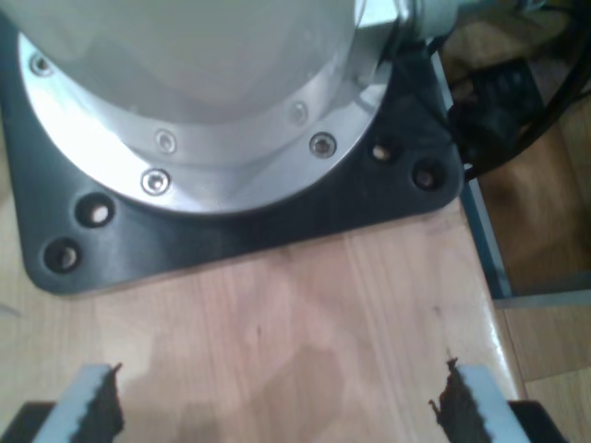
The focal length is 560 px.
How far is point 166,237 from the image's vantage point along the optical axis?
7.45 inches

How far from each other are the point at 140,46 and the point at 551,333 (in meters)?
0.955

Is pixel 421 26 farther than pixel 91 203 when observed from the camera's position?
No

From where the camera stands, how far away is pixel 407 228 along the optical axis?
20.0 cm

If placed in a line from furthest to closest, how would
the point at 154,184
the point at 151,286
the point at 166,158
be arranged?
1. the point at 151,286
2. the point at 154,184
3. the point at 166,158

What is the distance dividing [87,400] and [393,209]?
0.390 feet

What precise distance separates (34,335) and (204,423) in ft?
0.208

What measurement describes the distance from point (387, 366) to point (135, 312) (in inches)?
3.45

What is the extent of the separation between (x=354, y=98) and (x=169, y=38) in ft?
0.244

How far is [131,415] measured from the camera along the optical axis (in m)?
0.186

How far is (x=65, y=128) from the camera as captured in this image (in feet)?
0.572

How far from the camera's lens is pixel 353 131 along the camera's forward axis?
17.3cm

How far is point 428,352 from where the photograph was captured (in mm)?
194

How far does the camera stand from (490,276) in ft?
3.054

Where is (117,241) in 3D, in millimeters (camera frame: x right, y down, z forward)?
(-60, 5, 189)

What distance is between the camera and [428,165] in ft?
0.653

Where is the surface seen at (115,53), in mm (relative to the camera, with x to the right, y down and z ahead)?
(-27, -26, 85)

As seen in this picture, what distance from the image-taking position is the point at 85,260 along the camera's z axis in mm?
187

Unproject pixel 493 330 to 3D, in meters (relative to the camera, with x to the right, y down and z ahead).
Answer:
(0.068, 0.036, 0.197)

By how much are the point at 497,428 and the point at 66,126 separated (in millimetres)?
145

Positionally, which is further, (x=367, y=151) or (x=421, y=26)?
(x=367, y=151)

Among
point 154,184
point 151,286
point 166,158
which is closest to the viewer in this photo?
point 166,158
